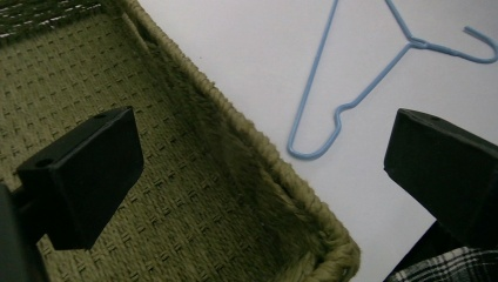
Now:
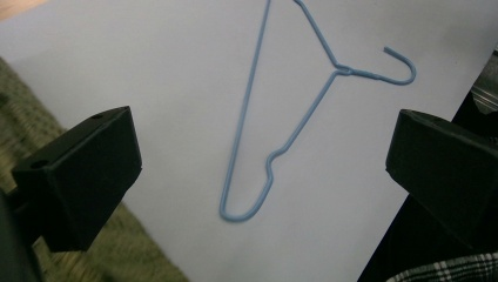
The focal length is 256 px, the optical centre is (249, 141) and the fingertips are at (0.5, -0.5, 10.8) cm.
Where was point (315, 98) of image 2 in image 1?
[386, 65]
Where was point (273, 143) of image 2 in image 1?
[342, 98]
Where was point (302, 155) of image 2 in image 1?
[371, 112]
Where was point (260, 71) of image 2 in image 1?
[331, 36]
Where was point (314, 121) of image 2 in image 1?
[385, 84]
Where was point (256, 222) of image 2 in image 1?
[322, 163]
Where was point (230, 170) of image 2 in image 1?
[299, 115]
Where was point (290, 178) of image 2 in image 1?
[358, 130]
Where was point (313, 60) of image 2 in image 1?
[386, 32]
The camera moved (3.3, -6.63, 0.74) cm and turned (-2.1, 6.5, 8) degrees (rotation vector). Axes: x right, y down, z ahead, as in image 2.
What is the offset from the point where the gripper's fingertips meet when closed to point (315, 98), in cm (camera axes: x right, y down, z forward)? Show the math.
Same point in image 1: (386, 65)
Lens distortion: small
Without the rotation = (386, 65) rotated by (2.1, -6.5, -8) degrees = (340, 43)
Disparity in y = 43 − 98 = -55 px
Pixels from centre = 43 − 141 = -98 px
Depth = (focal length × move down − pixels from centre × move ahead) ÷ disparity = (256 × (-6.63) − (-98) × 0.74) ÷ (-55) = (-1697.28 − (-72.52)) ÷ (-55) = -1624.76 ÷ (-55) = 29.5 cm
Right of the camera = (x − centre x) × depth ÷ focal length = (315 − 249) × 29.5 ÷ 256 = 7.6 cm
Down from the camera = (y − centre y) × depth ÷ focal length = (98 − 141) × 29.5 ÷ 256 = -5.0 cm
From the fingertips = (right, down, depth) − fingertips = (7.6, -5.0, 29.5) − (0.5, -0.5, 10.8) = (7.1, -4.5, 18.7) cm
Between the fingers? no
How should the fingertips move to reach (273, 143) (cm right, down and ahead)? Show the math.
Same point in image 1: (342, 98)
Lens distortion: small
Without the rotation = (342, 98) rotated by (2.1, -6.5, -8) degrees = (304, 80)
Disparity in y = 80 − 143 = -63 px
Pixels from centre = 80 − 141 = -61 px
Depth = (focal length × move down − pixels from centre × move ahead) ÷ disparity = (256 × (-6.63) − (-61) × 0.74) ÷ (-63) = (-1697.28 − (-45.14)) ÷ (-63) = -1652.14 ÷ (-63) = 26.2 cm
Right of the camera = (x − centre x) × depth ÷ focal length = (273 − 249) × 26.2 ÷ 256 = 2.5 cm
Down from the camera = (y − centre y) × depth ÷ focal length = (143 − 141) × 26.2 ÷ 256 = 0.2 cm
From the fingertips = (right, down, depth) − fingertips = (2.5, 0.2, 26.2) − (0.5, -0.5, 10.8) = (2.0, 0.7, 15.4) cm
Between the fingers? no
